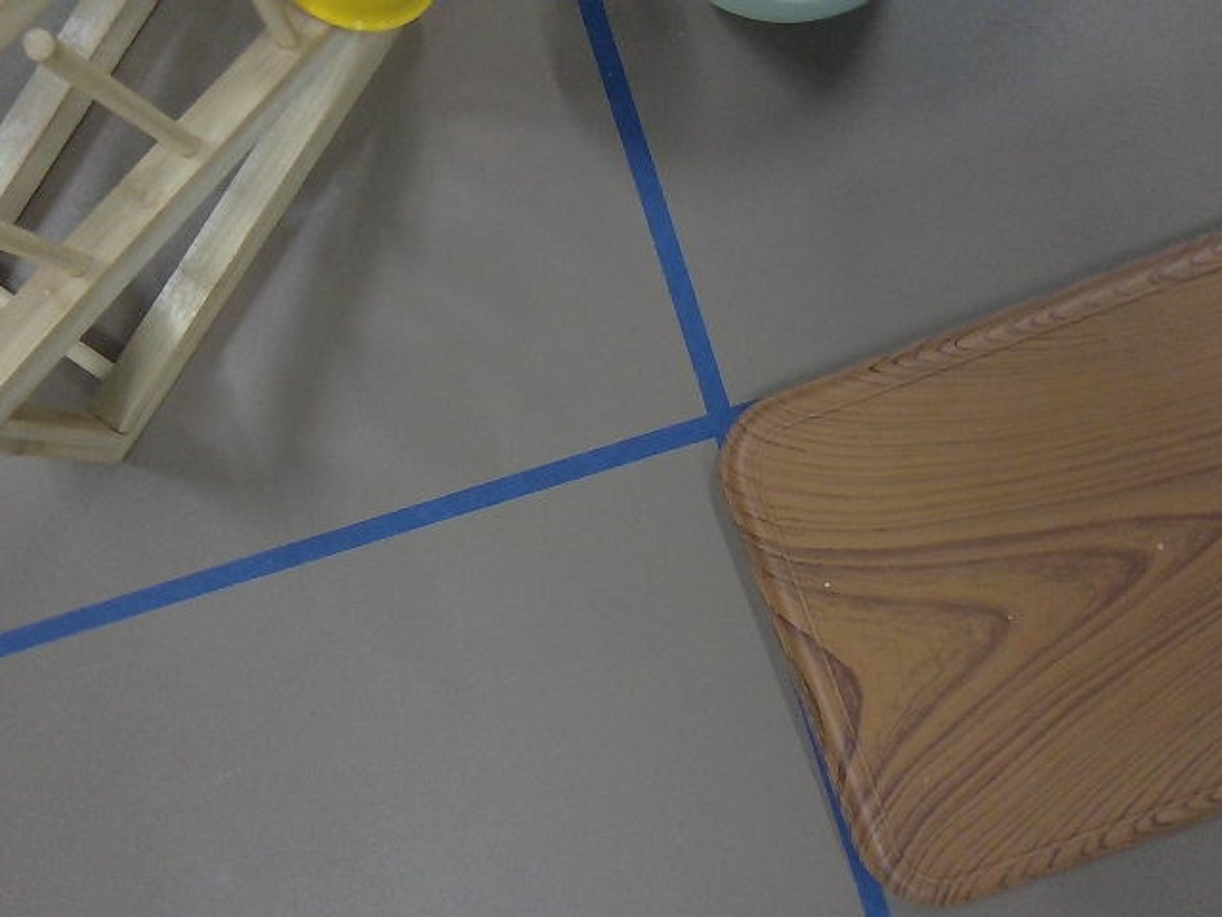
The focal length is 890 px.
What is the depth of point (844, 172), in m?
0.368
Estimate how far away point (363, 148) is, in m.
0.380
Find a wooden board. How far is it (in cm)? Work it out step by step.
Pixel: (978, 514)
Opposite edges: (961, 331), (1146, 835)
Size in the image = √((1146 − 961)² + (835 − 331)²) = 537 px
True size ≈ 20.9 cm
Depth = focal length × true size / size in the image = 890 × 20.9 / 537 = 34.6 cm
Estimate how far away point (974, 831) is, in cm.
34.8
